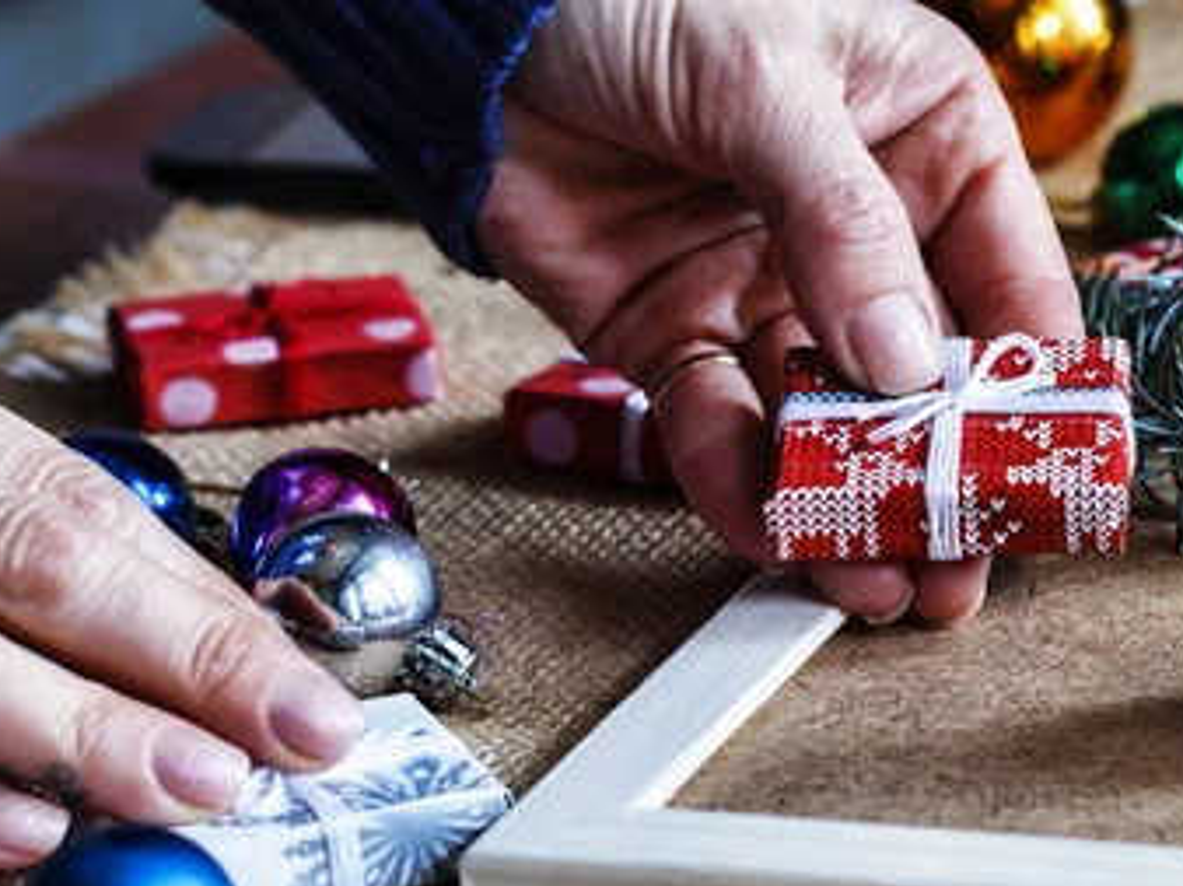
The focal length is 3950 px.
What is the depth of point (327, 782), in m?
0.639
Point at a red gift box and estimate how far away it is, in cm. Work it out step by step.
Location: (960, 457)
Opposite edges: (778, 485), (1132, 432)
Span in the image = sqrt((1132 - 778)^2 + (485 - 432)^2) = 358 px
True span ≈ 6.2 cm
Distance from the camera = focal length * true span / span in the image = 3950 * 6.2 / 358 = 68.4 cm
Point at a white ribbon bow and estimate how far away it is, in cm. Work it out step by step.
Location: (953, 418)
Opposite edges: (778, 428), (1121, 393)
Span in the image = sqrt((1121 - 778)^2 + (428 - 393)^2) = 345 px
True span ≈ 6.0 cm
Distance from the camera = focal length * true span / span in the image = 3950 * 6.0 / 345 = 68.7 cm
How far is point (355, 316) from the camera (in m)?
0.826
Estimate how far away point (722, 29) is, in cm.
74.2
